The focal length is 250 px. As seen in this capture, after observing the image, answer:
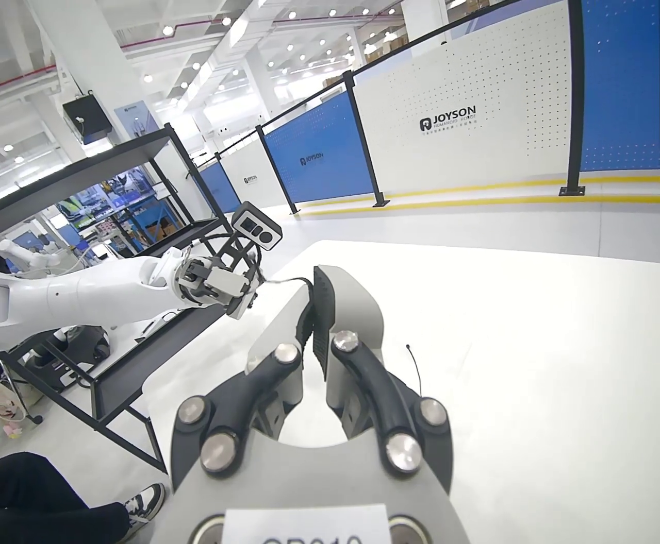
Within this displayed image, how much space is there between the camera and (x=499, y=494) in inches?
7.64

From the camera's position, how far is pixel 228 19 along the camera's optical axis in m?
3.557

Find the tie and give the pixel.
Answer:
(286,281)

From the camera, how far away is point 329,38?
14.997 feet

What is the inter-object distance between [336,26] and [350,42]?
0.373 m

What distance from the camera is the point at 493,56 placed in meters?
1.217

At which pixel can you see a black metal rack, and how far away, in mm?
(130,154), 824 mm

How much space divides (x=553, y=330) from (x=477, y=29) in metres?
1.785

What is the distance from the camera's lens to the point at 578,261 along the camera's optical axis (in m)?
0.349

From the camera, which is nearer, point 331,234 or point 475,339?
point 475,339

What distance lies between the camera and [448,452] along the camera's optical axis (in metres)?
0.058

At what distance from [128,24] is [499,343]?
4.707 metres

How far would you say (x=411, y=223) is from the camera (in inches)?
69.45

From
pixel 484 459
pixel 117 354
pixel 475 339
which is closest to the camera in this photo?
pixel 484 459

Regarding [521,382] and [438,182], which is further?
[438,182]

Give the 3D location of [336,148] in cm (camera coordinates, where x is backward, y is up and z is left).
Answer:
(-205.4, 99.9, -12.3)

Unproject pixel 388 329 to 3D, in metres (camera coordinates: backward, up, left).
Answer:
(-0.389, -0.096, -0.102)

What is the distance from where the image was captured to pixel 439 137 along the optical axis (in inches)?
62.48

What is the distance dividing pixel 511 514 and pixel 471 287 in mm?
281
